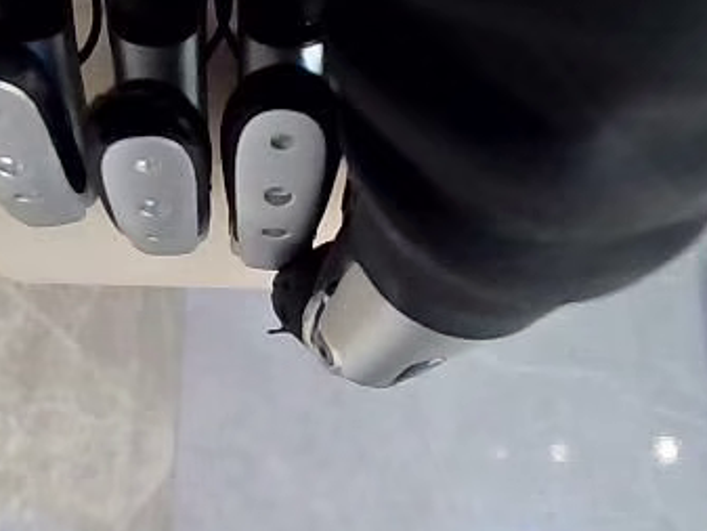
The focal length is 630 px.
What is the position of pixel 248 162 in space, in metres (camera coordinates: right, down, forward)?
(-0.017, -0.016, 0.098)

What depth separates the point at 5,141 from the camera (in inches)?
3.54

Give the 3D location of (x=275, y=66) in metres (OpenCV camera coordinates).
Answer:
(-0.011, -0.029, 0.091)

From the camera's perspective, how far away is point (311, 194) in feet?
0.349

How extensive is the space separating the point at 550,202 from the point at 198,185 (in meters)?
0.063

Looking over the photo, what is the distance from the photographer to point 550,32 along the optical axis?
4.8 cm

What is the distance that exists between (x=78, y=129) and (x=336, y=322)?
0.054 m

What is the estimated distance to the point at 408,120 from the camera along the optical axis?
59 millimetres

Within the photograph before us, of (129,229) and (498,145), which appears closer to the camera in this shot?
(498,145)

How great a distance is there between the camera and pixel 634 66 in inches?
1.89

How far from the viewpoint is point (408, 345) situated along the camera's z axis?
0.330ft

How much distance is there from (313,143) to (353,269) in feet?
0.066

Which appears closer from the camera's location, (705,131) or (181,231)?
(705,131)

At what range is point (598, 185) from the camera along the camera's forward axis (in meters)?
0.057

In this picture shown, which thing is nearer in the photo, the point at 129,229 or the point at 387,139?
the point at 387,139

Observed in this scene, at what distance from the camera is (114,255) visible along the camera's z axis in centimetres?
14.7

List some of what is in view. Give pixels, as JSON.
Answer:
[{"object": "mug", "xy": [61, 257]}]

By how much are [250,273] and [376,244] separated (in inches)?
3.06
